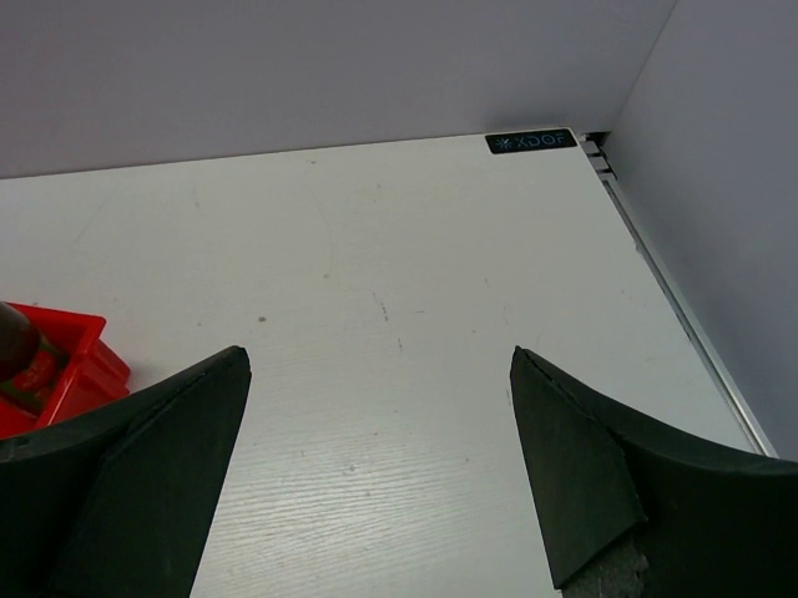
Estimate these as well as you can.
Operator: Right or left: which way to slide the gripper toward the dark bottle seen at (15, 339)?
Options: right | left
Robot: left
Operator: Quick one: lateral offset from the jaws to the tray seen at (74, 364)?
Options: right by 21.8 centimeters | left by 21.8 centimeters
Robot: left by 21.8 centimeters
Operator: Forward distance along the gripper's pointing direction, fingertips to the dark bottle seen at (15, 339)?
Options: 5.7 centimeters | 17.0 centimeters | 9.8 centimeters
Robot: 9.8 centimeters
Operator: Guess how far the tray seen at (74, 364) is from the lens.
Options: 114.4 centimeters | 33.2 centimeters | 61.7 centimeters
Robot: 33.2 centimeters
